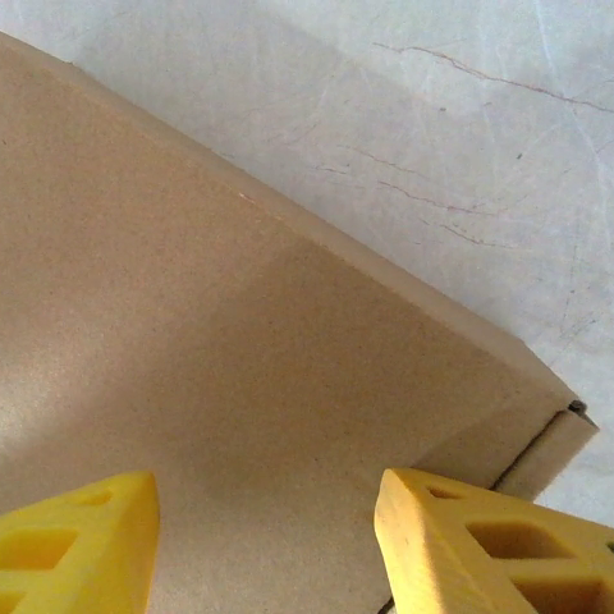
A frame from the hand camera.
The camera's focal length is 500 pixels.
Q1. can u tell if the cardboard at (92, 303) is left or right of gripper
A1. left

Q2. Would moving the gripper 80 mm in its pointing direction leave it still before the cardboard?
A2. No

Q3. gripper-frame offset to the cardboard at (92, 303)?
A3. Left: 39 mm / up: 24 mm / forward: 33 mm

